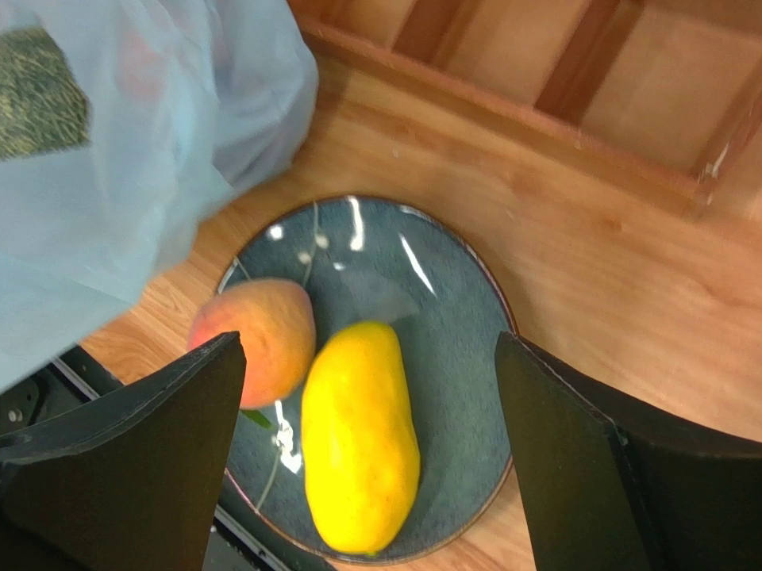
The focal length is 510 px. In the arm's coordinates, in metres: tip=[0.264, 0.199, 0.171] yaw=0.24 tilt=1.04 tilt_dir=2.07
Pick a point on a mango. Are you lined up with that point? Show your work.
Mango: at (360, 434)
Spot straight below the gripper: (476, 340)
Error right in the picture ~ -0.049 m
Error up in the picture ~ -0.046 m
Picture right, in the arm's axes = (cos(yaw), sin(yaw)) = (cos(0.24), sin(0.24)) = (0.971, 0.238)
Picture up, in the arm's axes = (-sin(yaw), cos(yaw)) = (-0.238, 0.971)
Move = error right * picture right + error up * picture up = -0.049 * (0.971, 0.238) + (-0.046) * (-0.238, 0.971) = (-0.037, -0.056) m
Goal = tip + move = (0.264, 0.199) + (-0.037, -0.056) = (0.227, 0.143) m
Distance to move = sqrt((-0.037)**2 + (-0.056)**2) = 0.067 m
Lined up (within 0.02 m)? 0.067 >= 0.02, so no
